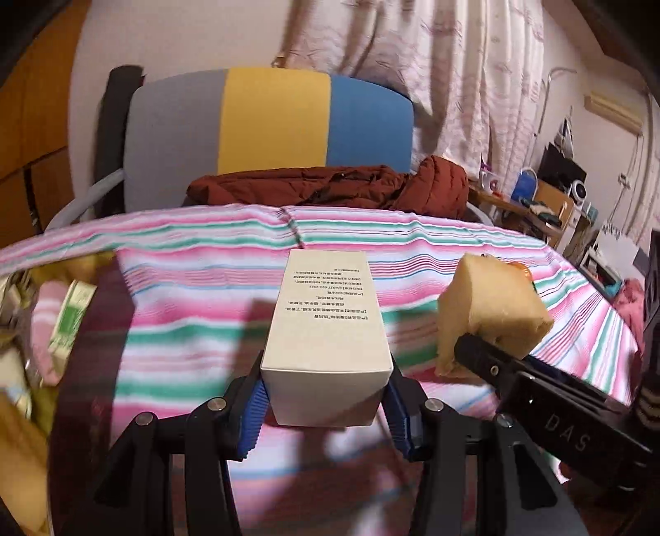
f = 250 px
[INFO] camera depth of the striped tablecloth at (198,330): 164 millimetres
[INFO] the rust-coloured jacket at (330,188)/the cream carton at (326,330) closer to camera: the cream carton
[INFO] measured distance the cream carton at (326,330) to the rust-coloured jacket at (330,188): 726 millimetres
